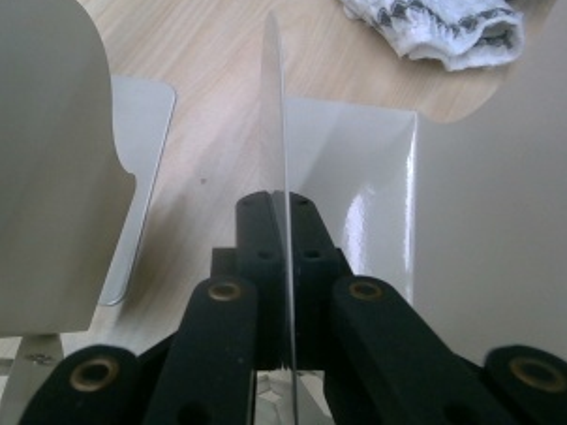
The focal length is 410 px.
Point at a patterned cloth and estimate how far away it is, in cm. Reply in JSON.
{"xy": [447, 21], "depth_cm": 24.3}
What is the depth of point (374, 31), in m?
0.264
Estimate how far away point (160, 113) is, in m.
0.248
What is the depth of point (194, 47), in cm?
26.1
